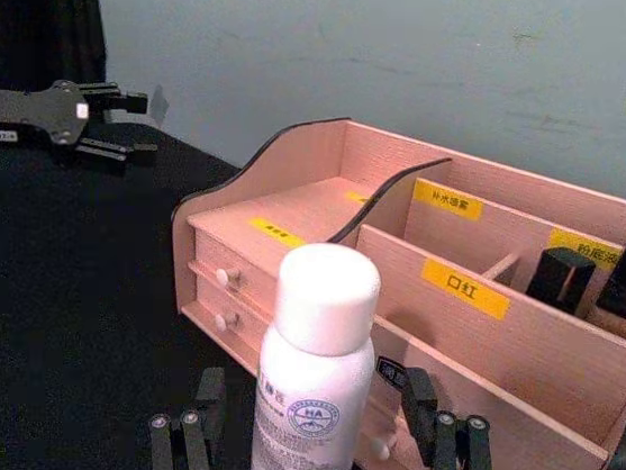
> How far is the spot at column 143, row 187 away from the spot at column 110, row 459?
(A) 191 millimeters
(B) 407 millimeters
(B) 407 millimeters
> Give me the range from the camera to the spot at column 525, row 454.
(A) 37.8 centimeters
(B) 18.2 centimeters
(B) 18.2 centimeters
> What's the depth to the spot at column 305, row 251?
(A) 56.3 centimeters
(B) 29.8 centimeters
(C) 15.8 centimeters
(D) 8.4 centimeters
(C) 15.8 centimeters
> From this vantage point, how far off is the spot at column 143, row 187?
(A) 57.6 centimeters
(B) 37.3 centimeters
(A) 57.6 centimeters
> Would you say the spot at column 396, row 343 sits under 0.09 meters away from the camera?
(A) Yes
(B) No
(B) No
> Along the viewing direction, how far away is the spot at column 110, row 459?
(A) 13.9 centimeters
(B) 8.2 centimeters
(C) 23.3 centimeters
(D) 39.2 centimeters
(C) 23.3 centimeters
